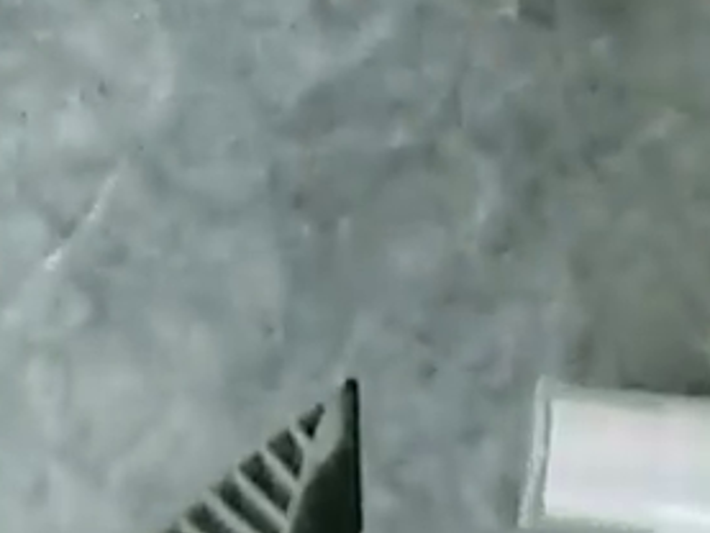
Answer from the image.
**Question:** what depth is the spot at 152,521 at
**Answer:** 6.0 in.

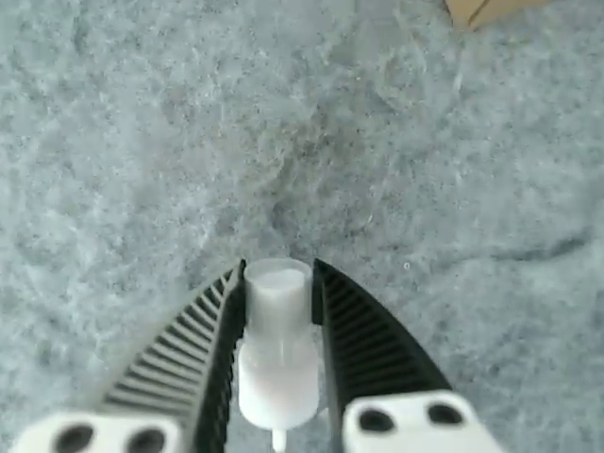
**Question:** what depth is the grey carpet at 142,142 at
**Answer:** 7.0 in.

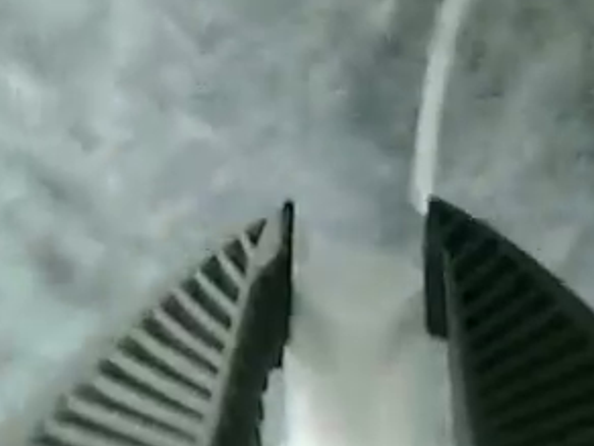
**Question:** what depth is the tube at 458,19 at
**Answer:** 6.4 in.

